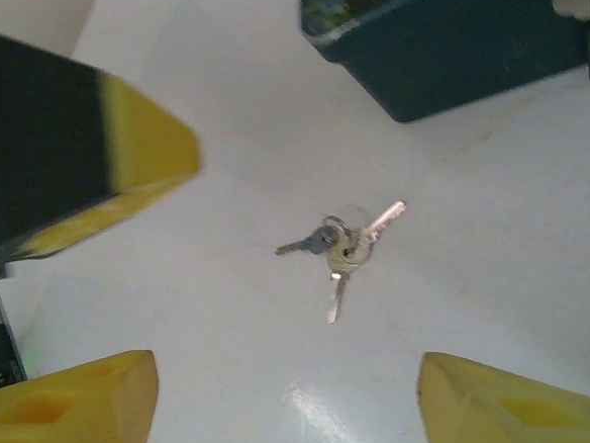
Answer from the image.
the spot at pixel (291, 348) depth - 205 mm
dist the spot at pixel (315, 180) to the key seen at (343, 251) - 46 mm
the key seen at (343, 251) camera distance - 200 mm
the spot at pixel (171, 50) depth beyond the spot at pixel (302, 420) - 169 mm
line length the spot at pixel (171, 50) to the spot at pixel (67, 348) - 289 mm
